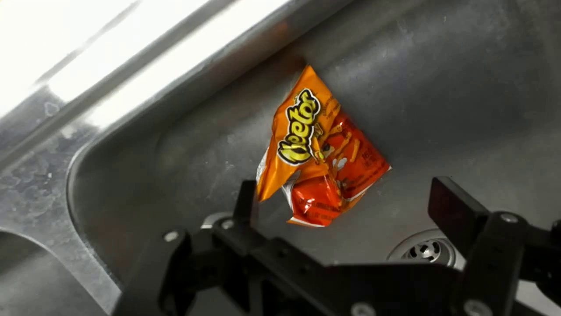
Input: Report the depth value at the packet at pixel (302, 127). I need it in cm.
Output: 24.6cm.
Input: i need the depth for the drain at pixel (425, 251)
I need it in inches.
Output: The camera is 13.1in from the drain at pixel (425, 251).
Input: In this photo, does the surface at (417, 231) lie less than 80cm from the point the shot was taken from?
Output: Yes.
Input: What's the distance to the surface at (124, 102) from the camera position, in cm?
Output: Somewhere near 17.4cm.
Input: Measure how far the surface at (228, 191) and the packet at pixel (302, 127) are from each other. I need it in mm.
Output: Around 116mm.
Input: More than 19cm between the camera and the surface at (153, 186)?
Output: Yes.
